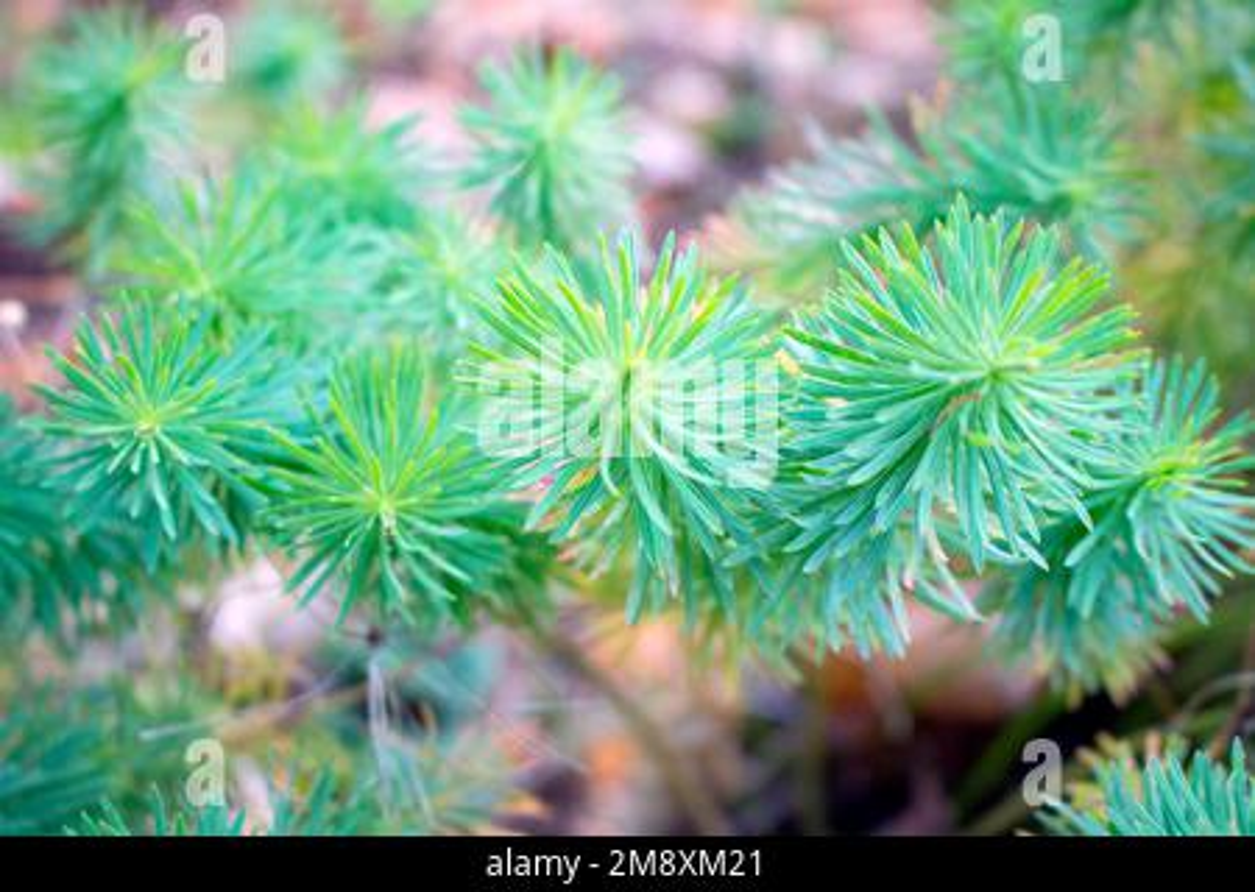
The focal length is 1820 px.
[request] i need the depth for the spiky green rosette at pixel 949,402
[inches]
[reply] 11.2 inches
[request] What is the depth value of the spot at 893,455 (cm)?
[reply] 28.5 centimeters
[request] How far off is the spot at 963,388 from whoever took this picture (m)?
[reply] 0.280 meters
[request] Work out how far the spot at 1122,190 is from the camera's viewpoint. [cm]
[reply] 36.5 centimeters
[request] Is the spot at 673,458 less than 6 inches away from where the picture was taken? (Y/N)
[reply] N
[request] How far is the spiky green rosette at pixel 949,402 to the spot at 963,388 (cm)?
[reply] 0.4 centimeters
